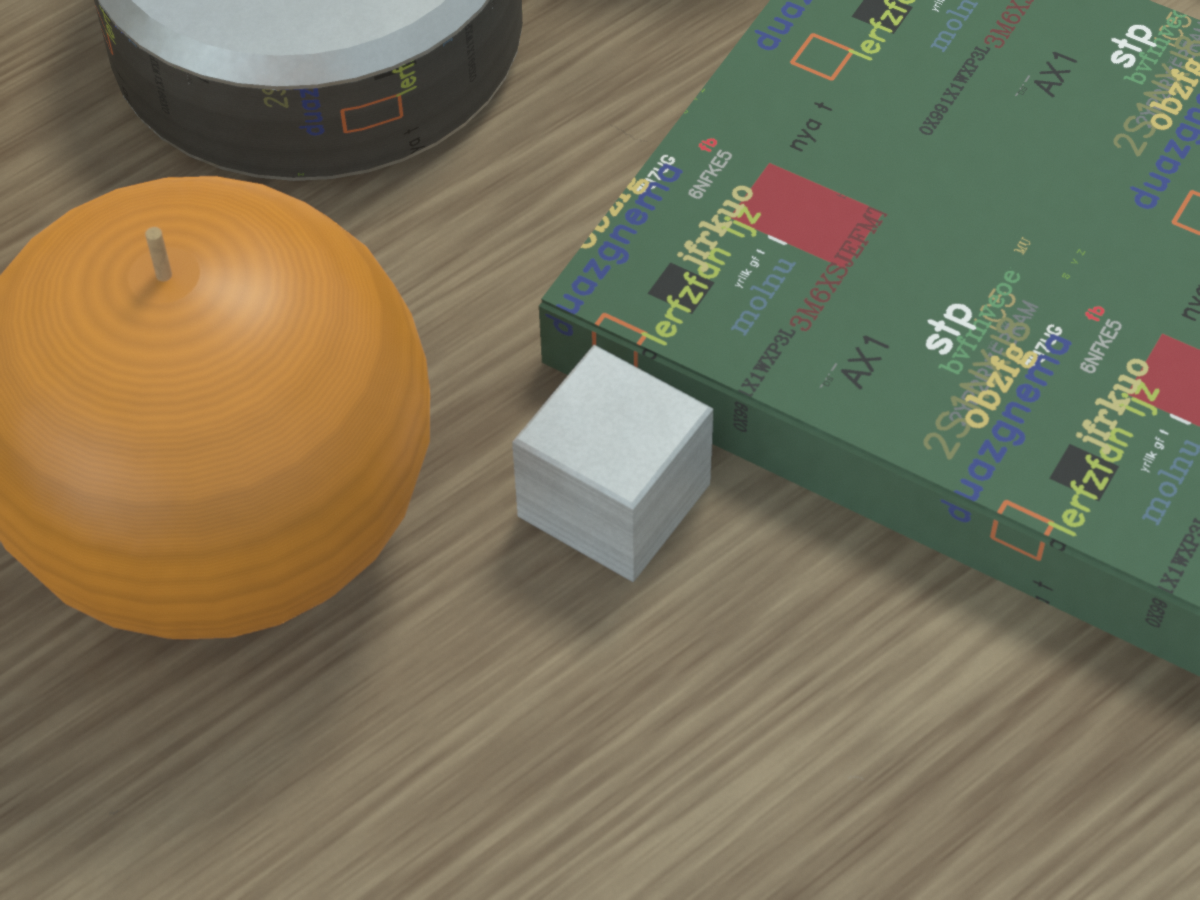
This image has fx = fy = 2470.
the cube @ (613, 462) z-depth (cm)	41.9
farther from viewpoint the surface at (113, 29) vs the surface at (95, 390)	surface at (113, 29)
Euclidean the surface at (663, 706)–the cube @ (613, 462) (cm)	4.3
